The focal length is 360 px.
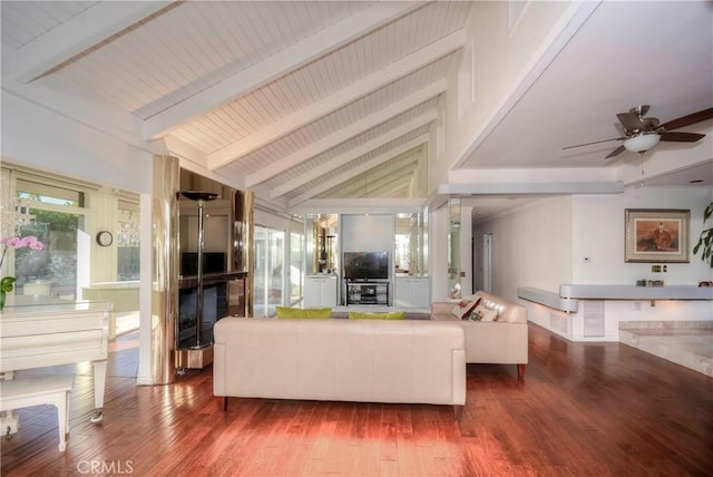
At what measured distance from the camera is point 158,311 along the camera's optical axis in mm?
3861

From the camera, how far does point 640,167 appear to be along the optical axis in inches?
202

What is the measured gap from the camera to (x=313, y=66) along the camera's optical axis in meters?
4.01

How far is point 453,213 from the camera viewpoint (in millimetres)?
6051

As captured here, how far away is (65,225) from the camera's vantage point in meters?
5.79

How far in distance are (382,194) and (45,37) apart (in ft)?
23.1

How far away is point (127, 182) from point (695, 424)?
17.7 ft

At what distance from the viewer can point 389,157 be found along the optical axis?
8484 millimetres

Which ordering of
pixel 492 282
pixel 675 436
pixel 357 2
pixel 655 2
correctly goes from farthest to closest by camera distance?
pixel 492 282
pixel 357 2
pixel 675 436
pixel 655 2

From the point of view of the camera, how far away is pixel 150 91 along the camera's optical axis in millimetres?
3258

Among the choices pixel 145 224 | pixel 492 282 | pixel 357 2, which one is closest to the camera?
pixel 357 2

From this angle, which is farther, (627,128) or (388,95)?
(388,95)

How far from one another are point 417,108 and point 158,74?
4.64 metres

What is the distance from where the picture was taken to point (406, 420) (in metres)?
2.94

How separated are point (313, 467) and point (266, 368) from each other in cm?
97

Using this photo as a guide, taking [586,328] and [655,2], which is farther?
[586,328]

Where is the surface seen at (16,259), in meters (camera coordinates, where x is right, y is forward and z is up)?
(-4.62, 4.90, -0.28)

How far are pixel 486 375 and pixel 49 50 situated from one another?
15.7ft

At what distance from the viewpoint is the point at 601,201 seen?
5770 mm

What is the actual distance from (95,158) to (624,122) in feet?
14.8

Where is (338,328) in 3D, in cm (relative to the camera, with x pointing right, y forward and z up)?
(-15, 302, -75)

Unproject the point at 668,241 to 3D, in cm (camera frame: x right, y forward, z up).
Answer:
(496, 574, -4)
